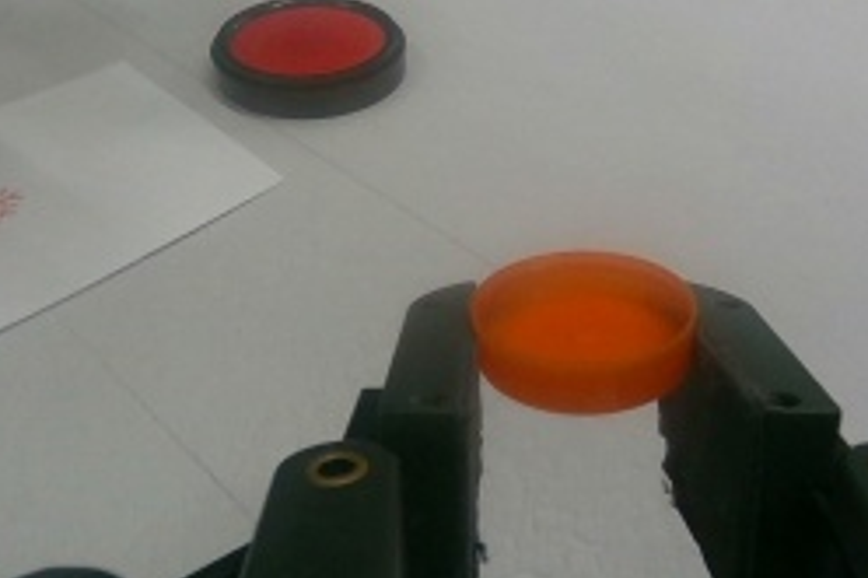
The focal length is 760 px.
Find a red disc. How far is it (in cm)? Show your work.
Location: (309, 40)
Edges: (232, 40), (386, 40)
Span in pixels = 386 - 232 = 154 px
Physical span ~ 5.5 cm
Distance = focal length * physical span / span in pixels = 760 * 5.5 / 154 = 27.1 cm
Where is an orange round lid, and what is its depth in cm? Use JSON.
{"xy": [582, 313], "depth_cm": 10.5}
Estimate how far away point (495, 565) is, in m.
0.15
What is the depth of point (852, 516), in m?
0.07
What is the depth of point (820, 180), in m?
0.25
